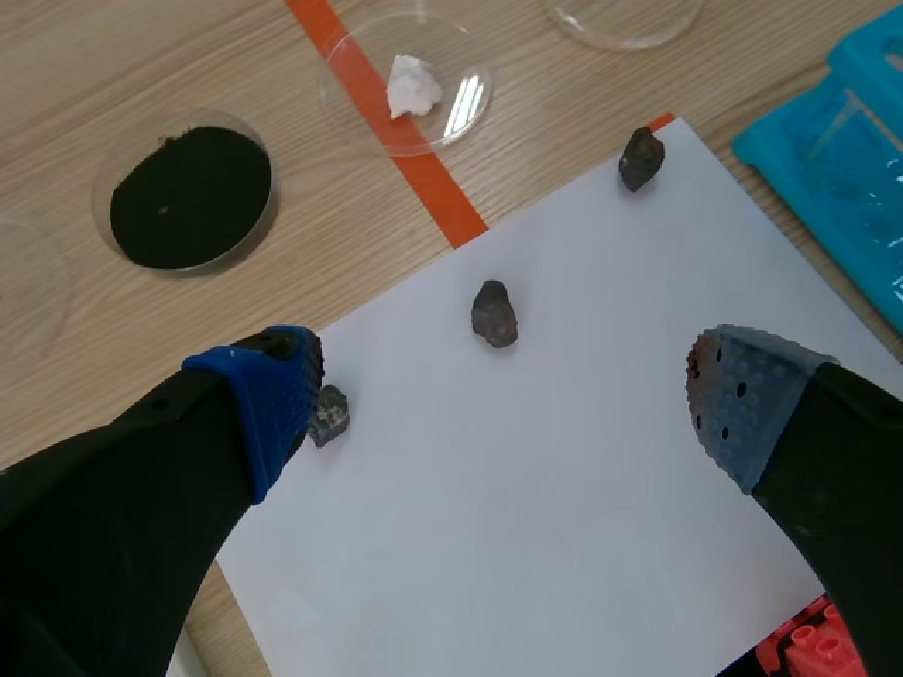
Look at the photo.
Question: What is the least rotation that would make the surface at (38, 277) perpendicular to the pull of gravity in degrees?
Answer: 0 deg

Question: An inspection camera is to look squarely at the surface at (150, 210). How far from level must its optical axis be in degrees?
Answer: 88 deg

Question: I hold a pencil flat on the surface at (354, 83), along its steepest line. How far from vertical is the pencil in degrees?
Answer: 89 deg

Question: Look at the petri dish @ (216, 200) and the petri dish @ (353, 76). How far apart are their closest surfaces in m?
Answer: 0.036 meters

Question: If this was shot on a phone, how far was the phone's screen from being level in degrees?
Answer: 16 deg

